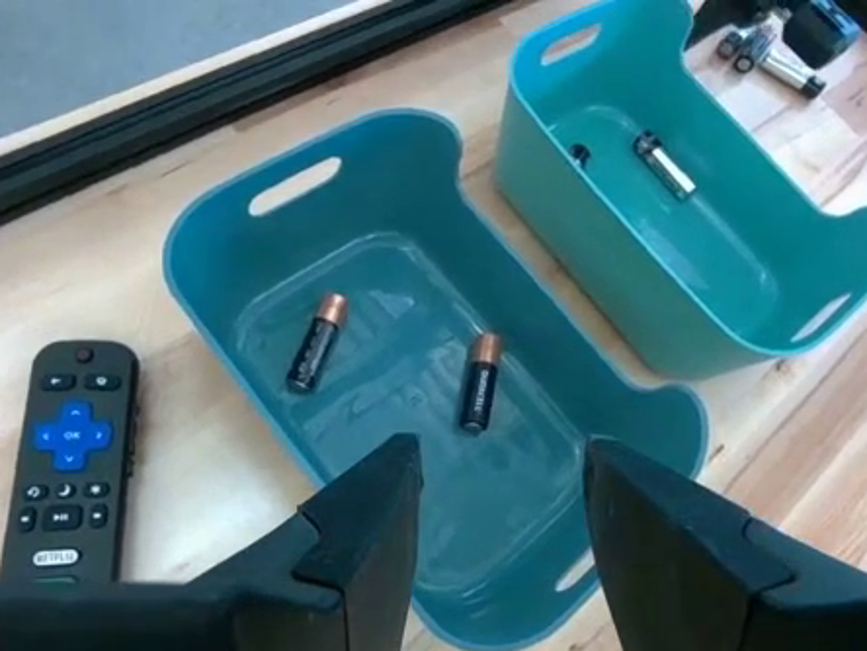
Compute the distance along the gripper's forward axis from the finger tips to the black remote near <63, 460>.
(A) 12.2 centimeters
(B) 4.0 centimeters
(C) 2.3 centimeters
(D) 7.0 centimeters

A

For alignment with the black remote near <63, 460>, would you move the gripper left or right?
(A) right
(B) left

B

